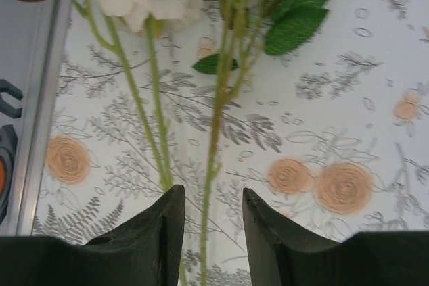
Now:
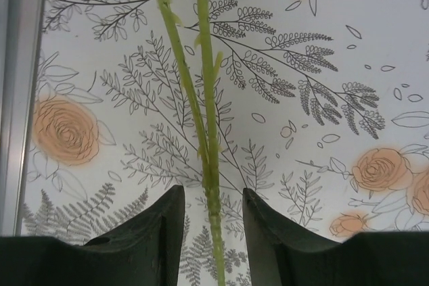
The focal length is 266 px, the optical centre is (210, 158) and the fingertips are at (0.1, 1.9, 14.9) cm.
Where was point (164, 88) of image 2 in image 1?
[130, 126]
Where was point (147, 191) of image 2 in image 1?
[123, 202]
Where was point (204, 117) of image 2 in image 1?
[157, 144]
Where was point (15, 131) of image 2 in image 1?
[36, 161]
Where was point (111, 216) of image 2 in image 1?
[96, 223]
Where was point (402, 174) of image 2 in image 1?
[305, 178]
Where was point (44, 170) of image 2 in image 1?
[51, 189]
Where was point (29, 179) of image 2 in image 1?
[40, 196]
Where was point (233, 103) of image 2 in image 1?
[175, 133]
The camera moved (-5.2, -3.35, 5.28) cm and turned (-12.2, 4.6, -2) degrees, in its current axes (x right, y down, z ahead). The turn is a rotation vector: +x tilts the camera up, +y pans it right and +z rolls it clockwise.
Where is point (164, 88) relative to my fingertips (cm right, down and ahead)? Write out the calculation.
Match in image 1: (130, 126)
Lens distortion: small
Without the rotation = (130, 126) rotated by (12.2, -4.6, 2) degrees = (103, 61)
Shift in x = 103 − 164 = -61 px
Pixels from centre = 103 − 210 = -107 px
Depth = (focal length × move right − pixels from centre × move ahead) ÷ shift = (266 × (-5.2) − (-107) × 5.28) ÷ (-61) = (-1383.2 − (-564.96)) ÷ (-61) = -818.24 ÷ (-61) = 13.4 cm
Right of the camera = (x − centre x) × depth ÷ focal length = (164 − 210) × 13.4 ÷ 266 = -2.3 cm
Down from the camera = (y − centre y) × depth ÷ focal length = (88 − 158) × 13.4 ÷ 266 = -3.5 cm
Offset = (right, down, depth) − fingertips = (-2.3, -3.5, 13.4) − (0.1, 1.9, 14.9) = (-2.4, -5.4, -1.5) cm
Would closing now pinch that exact spot? no
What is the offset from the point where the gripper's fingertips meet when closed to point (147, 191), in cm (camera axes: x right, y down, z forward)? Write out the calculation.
Match in image 1: (123, 202)
Lens distortion: small
Without the rotation = (123, 202) rotated by (12.2, -4.6, 2) degrees = (99, 142)
Shift in y = 142 − 191 = -49 px
Pixels from centre = 142 − 158 = -16 px
Depth = (focal length × move down − pixels from centre × move ahead) ÷ shift = (266 × (-3.35) − (-16) × 5.28) ÷ (-49) = (-891.1 − (-84.48)) ÷ (-49) = -806.62 ÷ (-49) = 16.5 cm
Right of the camera = (x − centre x) × depth ÷ focal length = (147 − 210) × 16.5 ÷ 266 = -3.9 cm
Down from the camera = (y − centre y) × depth ÷ focal length = (191 − 158) × 16.5 ÷ 266 = 2.0 cm
Offset = (right, down, depth) − fingertips = (-3.9, 2.0, 16.5) − (0.1, 1.9, 14.9) = (-4.0, 0.1, 1.6) cm
Would closing now pinch that exact spot? maybe
